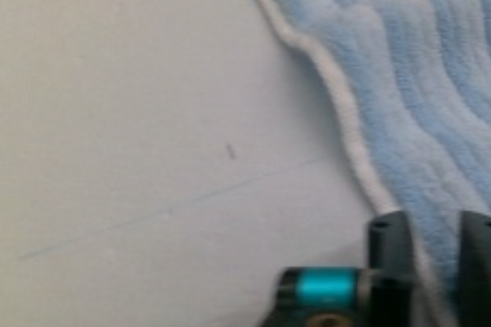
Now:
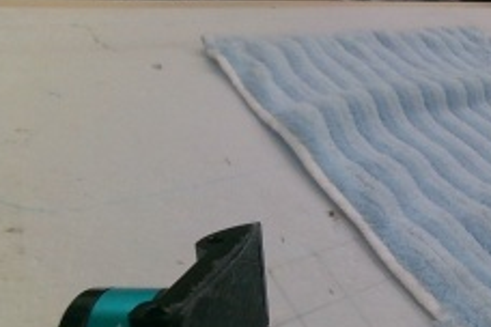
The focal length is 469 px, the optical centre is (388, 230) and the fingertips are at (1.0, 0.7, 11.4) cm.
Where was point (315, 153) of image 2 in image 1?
[368, 122]
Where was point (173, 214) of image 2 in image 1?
[128, 274]
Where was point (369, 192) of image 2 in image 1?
[448, 205]
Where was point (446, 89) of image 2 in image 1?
out of view
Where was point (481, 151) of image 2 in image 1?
out of view
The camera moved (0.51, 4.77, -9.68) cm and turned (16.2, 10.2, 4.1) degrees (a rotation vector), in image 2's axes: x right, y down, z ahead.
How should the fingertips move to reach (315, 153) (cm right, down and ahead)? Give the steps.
Same point in image 1: (368, 122)
Lens distortion: small
Without the rotation = (368, 122) rotated by (-16.2, -10.2, -4.1) degrees = (281, 260)
Disparity in y = 260 - 153 = 107 px
Pixels from centre = 260 - 230 = 30 px
Depth = (focal length * move down - pixels from centre * move ahead) / disparity = (469 * 4.77 - 30 * (-9.68)) / 107 = (2237.13 - (-290.4)) / 107 = 2527.53 / 107 = 23.6 cm
Right of the camera = (x - centre x) * depth / focal length = (315 - 388) * 23.6 / 469 = -3.7 cm
Down from the camera = (y - centre y) * depth / focal length = (153 - 230) * 23.6 / 469 = -3.9 cm
Offset = (right, down, depth) - fingertips = (-3.7, -3.9, 23.6) - (1.0, 0.7, 11.4) = (-4.7, -4.6, 12.2) cm
Would closing now pinch that exact spot? no
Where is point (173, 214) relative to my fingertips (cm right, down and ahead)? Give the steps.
Same point in image 1: (128, 274)
Lens distortion: small
Without the rotation = (128, 274) rotated by (-16.2, -10.2, -4.1) degrees = (-14, 459)
Disparity in y = 459 - 214 = 245 px
Pixels from centre = 459 - 230 = 229 px
Depth = (focal length * move down - pixels from centre * move ahead) / disparity = (469 * 4.77 - 229 * (-9.68)) / 245 = (2237.13 - (-2216.72)) / 245 = 4453.85 / 245 = 18.2 cm
Right of the camera = (x - centre x) * depth / focal length = (173 - 388) * 18.2 / 469 = -8.3 cm
Down from the camera = (y - centre y) * depth / focal length = (214 - 230) * 18.2 / 469 = -0.6 cm
Offset = (right, down, depth) - fingertips = (-8.3, -0.6, 18.2) - (1.0, 0.7, 11.4) = (-9.3, -1.3, 6.8) cm
Would closing now pinch that exact spot? no
